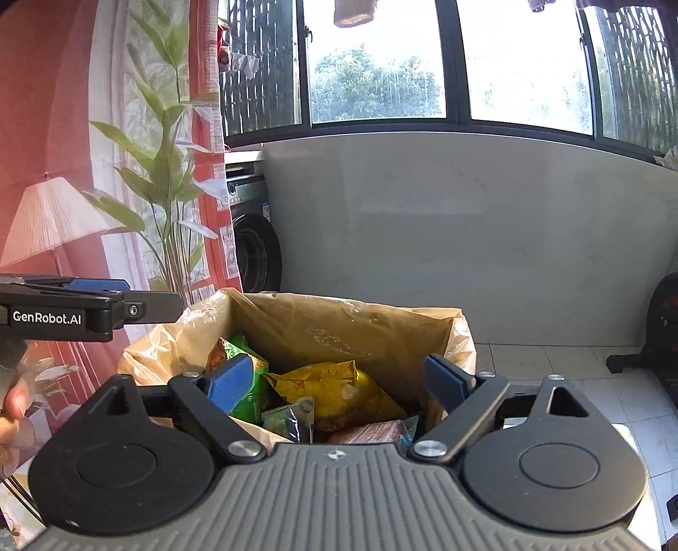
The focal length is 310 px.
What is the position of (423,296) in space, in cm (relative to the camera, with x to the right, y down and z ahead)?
(40.2, 7.4, 143.2)

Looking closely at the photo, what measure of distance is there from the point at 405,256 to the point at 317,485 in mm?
1384

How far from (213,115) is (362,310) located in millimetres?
661

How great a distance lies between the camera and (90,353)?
46.7 cm

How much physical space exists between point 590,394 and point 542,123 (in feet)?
4.025

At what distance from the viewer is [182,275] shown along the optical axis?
68.4 cm

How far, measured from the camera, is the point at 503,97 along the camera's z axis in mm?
1122

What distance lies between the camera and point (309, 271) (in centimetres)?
154.8

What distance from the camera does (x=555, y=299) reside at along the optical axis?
1232 millimetres

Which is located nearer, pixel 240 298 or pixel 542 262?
pixel 240 298

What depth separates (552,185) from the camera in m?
1.069

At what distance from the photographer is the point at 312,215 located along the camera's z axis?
4.733 ft

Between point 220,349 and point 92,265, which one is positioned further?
point 92,265

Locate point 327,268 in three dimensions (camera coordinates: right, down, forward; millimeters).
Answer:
(-43, -55, 1517)

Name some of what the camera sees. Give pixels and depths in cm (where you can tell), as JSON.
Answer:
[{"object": "green packet", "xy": [252, 395]}, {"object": "yellow packet", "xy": [334, 389], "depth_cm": 29.5}, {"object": "lined box", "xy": [457, 339], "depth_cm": 26.6}, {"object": "brown-lined bin", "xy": [339, 322], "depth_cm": 34.8}]

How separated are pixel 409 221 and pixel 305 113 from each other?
0.732 meters

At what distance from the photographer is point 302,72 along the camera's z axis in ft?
4.343
